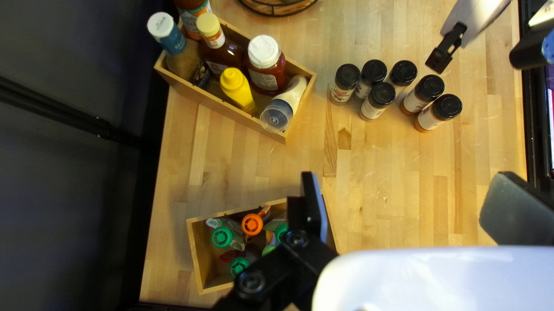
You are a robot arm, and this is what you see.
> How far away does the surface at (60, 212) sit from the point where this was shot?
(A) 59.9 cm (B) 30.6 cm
(A)
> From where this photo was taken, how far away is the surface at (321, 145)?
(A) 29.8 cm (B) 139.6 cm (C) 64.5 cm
(C)
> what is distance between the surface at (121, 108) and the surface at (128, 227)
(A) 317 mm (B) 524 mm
(A)
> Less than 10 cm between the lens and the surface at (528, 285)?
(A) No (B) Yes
(B)
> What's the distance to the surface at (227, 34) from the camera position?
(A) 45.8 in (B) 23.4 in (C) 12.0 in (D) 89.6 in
(B)
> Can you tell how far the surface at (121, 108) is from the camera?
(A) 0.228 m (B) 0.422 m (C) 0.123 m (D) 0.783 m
(D)
